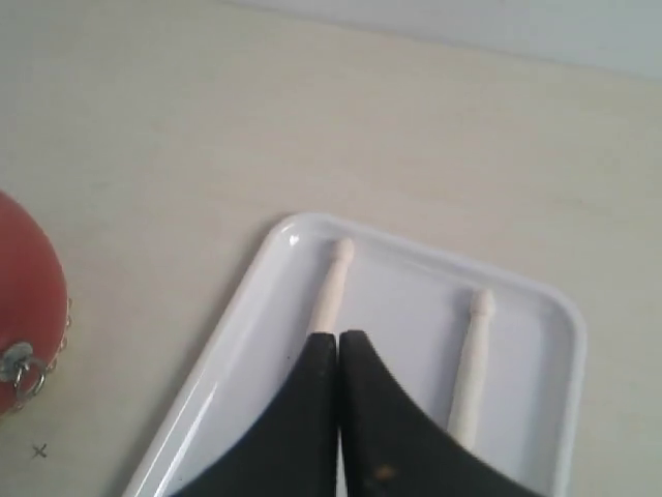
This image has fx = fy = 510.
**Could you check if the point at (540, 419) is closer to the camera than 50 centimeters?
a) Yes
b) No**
a) Yes

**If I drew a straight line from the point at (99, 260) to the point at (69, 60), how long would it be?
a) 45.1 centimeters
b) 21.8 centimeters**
b) 21.8 centimeters

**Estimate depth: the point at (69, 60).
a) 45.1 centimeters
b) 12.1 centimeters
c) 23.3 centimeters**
a) 45.1 centimeters

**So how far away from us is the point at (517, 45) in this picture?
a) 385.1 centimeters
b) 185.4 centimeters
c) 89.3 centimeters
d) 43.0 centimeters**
d) 43.0 centimeters

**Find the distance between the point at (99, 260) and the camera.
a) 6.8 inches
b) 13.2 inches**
b) 13.2 inches

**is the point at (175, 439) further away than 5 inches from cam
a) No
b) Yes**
b) Yes

